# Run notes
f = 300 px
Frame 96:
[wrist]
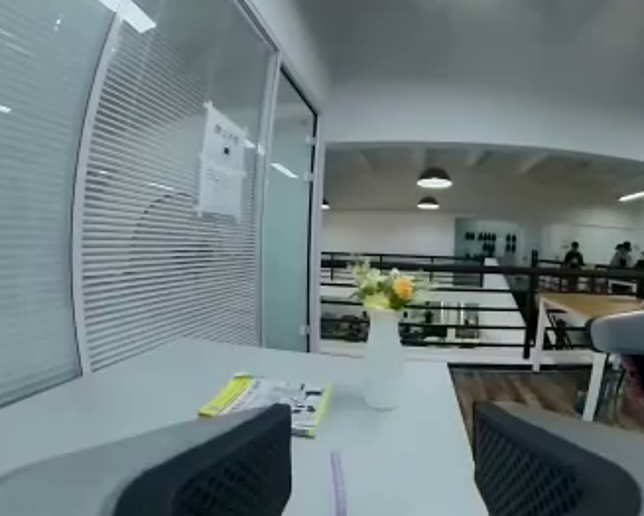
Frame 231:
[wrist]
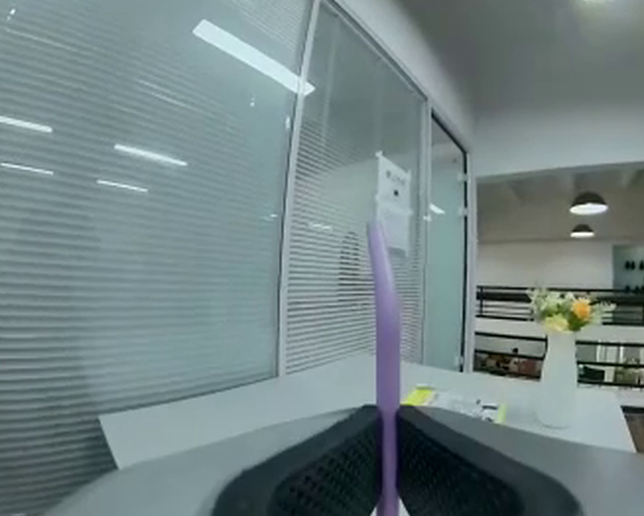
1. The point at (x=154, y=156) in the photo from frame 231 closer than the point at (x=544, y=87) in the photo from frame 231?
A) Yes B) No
A
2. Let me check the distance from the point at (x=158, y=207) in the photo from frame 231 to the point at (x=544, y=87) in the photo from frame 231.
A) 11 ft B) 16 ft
A
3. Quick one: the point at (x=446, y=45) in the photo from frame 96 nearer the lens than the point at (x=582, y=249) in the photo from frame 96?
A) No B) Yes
B
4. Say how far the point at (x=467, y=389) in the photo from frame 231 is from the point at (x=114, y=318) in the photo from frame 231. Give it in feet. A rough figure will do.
3 ft
